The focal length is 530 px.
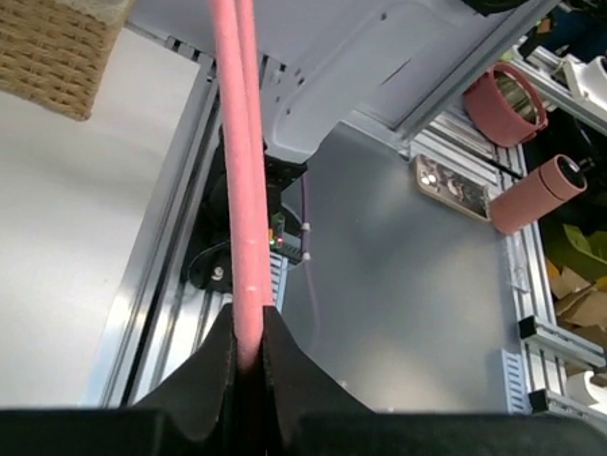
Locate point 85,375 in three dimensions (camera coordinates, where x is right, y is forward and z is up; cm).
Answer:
(-18.9, 43.8, -12.8)

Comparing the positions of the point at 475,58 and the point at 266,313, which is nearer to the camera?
the point at 266,313

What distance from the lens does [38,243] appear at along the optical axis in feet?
1.557

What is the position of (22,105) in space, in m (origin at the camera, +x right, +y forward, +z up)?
(-0.300, 0.541, 0.130)

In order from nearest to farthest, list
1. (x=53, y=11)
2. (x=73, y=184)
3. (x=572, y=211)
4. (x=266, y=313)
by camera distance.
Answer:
(x=266, y=313), (x=53, y=11), (x=73, y=184), (x=572, y=211)

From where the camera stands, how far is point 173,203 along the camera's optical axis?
0.584 meters

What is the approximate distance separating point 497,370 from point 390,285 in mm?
185

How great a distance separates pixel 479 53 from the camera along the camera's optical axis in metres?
0.744

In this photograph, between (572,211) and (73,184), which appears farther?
(572,211)

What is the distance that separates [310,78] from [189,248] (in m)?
0.230

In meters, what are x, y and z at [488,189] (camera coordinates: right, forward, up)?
(0.312, 0.920, 0.064)

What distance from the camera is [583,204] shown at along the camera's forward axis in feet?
6.312

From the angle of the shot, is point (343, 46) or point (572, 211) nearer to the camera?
point (343, 46)

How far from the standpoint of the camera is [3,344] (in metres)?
0.415

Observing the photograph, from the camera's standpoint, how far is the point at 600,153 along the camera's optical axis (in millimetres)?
1569

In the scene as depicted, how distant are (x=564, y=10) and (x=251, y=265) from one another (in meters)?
1.350

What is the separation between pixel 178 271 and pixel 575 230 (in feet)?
6.561

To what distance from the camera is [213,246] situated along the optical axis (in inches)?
21.83

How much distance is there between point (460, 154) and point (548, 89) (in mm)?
457

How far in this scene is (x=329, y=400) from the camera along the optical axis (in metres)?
0.081

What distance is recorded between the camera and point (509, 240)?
0.875 meters

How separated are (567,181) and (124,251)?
631 mm

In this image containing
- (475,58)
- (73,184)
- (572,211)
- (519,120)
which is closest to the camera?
(73,184)
